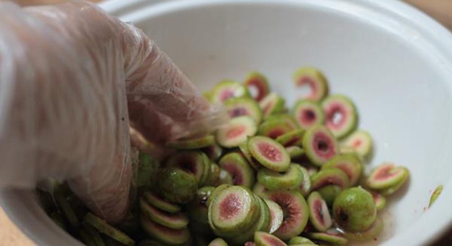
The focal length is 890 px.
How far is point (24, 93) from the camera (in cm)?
40.6
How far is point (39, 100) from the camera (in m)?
0.41
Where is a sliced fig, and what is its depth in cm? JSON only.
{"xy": [290, 212], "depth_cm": 52.0}
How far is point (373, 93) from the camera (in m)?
0.59
